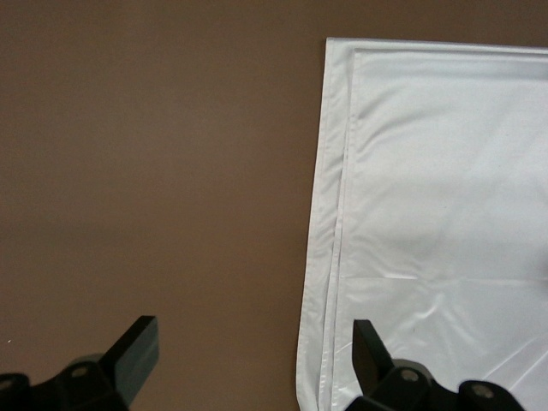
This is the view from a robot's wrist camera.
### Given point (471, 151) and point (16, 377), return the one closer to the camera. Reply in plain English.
Point (16, 377) is nearer.

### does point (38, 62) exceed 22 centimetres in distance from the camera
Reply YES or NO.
YES

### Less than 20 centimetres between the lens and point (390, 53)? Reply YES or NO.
NO

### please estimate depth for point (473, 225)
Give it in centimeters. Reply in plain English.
Maybe 52.9 centimetres.

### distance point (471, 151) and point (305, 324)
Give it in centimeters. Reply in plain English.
Straight line: 38.7 centimetres.

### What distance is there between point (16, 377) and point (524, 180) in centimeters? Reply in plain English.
Roughly 63.2 centimetres.

